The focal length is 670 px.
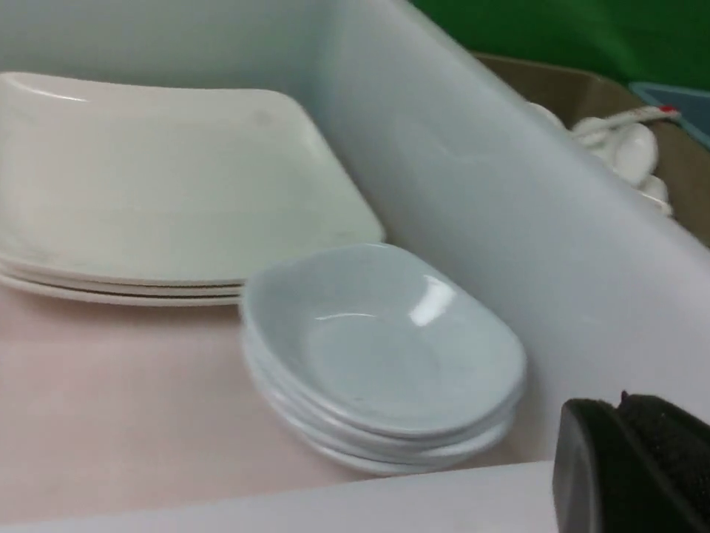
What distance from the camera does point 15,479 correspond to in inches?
11.02

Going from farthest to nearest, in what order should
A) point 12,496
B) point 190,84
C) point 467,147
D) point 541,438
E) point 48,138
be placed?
point 190,84 > point 48,138 > point 467,147 > point 541,438 > point 12,496

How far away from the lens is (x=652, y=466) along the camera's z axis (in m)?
0.095

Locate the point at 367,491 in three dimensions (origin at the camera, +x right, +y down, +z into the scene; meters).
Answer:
(0.003, 0.047, 0.139)

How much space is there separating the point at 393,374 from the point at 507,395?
60mm

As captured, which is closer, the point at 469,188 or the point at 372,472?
the point at 372,472

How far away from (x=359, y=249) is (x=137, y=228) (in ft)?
0.470

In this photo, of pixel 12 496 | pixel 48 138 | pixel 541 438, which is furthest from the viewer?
pixel 48 138

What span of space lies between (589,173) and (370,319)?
137 mm

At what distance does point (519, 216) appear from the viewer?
1.150ft

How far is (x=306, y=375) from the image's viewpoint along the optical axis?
314mm

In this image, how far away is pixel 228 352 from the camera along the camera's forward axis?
363 millimetres

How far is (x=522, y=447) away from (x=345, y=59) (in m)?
0.339

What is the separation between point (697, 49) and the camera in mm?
705

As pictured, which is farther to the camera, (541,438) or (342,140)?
(342,140)

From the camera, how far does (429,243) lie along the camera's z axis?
0.439 m

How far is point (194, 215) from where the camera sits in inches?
17.20

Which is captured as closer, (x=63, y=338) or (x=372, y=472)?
(x=372, y=472)

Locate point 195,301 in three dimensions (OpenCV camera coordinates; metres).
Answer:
(-0.087, 0.019, 0.366)

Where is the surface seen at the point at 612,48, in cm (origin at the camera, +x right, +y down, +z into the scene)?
(26.1, -22.1, 68.0)

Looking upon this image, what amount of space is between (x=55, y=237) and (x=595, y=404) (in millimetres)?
349

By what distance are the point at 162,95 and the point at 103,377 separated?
27.4 centimetres

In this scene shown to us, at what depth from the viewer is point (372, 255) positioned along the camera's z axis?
37.4 centimetres
